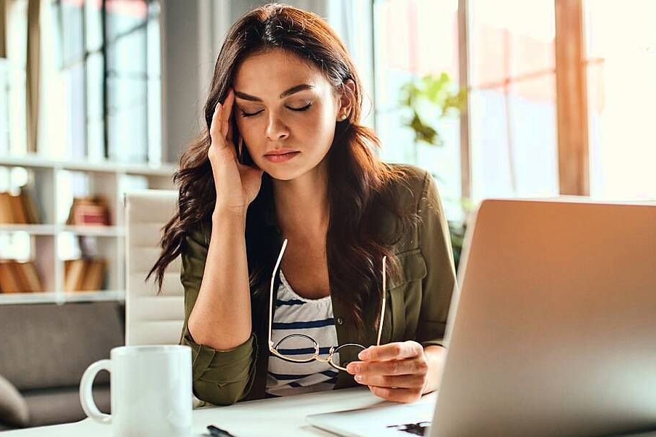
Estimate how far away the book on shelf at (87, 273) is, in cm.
422.3
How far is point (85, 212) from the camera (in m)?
4.21
